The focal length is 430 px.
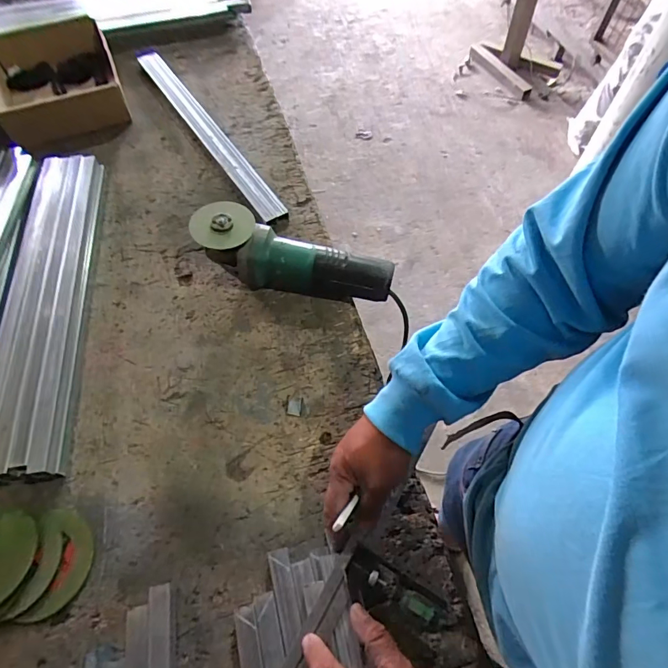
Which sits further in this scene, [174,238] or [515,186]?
[515,186]

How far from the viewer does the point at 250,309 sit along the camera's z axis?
609 mm

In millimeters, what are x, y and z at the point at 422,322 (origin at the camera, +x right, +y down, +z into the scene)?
(296, -38, 1447)

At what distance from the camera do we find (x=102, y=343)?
1.913 ft

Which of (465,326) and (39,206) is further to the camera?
(39,206)

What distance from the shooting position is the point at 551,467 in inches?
11.09

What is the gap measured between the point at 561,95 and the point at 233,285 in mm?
2123

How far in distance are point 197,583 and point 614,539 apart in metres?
0.393

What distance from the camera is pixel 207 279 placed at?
636 millimetres

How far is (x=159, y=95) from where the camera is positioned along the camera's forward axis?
33.52 inches

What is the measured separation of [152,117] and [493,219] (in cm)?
127.5

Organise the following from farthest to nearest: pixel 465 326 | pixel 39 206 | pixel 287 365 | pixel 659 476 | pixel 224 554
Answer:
pixel 39 206
pixel 287 365
pixel 224 554
pixel 465 326
pixel 659 476

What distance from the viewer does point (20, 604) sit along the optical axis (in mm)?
435

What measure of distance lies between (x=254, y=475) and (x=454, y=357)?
0.267 metres

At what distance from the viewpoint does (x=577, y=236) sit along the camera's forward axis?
316 mm

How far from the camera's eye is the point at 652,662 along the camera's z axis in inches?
8.16

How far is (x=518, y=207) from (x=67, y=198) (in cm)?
152.5

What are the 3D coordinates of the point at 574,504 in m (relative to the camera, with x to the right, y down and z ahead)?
(0.141, 0.100, 0.253)

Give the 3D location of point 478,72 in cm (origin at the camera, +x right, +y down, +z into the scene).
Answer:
(69.5, -126.1, 208.5)

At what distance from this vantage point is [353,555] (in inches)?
16.38

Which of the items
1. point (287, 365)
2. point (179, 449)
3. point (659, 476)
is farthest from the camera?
point (287, 365)

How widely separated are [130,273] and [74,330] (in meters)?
0.119
